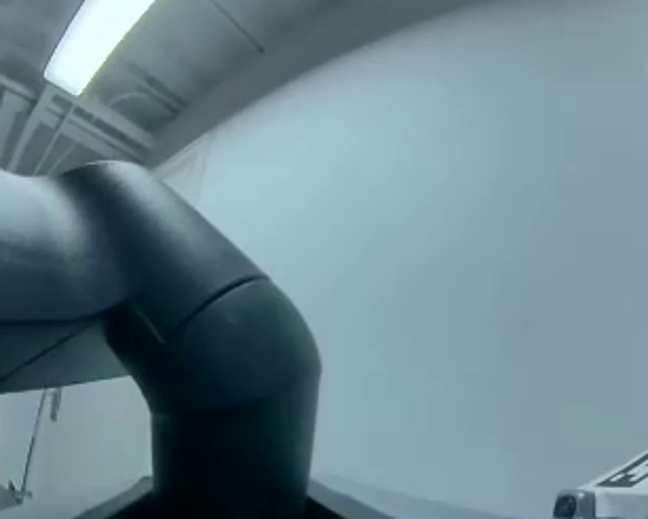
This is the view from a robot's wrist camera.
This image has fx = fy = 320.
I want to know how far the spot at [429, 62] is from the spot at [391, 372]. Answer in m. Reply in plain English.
The Euclidean distance from the spot at [429, 62] to the spot at [391, 372] measures 0.85 m.

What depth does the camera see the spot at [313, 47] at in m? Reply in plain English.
The picture puts the spot at [313, 47] at a depth of 1.23 m.

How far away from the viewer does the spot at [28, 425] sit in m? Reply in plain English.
The spot at [28, 425] has a depth from the camera of 1.54 m.

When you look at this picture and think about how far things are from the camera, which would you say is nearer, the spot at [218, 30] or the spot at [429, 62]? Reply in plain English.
Looking at the spot at [218, 30] and the spot at [429, 62], the camera sits closer to the spot at [429, 62].

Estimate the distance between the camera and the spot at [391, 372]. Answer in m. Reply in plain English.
In camera coordinates, the spot at [391, 372] has a depth of 0.60 m.

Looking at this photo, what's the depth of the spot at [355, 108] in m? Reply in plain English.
The estimated depth of the spot at [355, 108] from the camera is 0.96 m.

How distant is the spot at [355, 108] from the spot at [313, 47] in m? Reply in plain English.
The segment joining the spot at [313, 47] and the spot at [355, 108] has a length of 0.50 m.

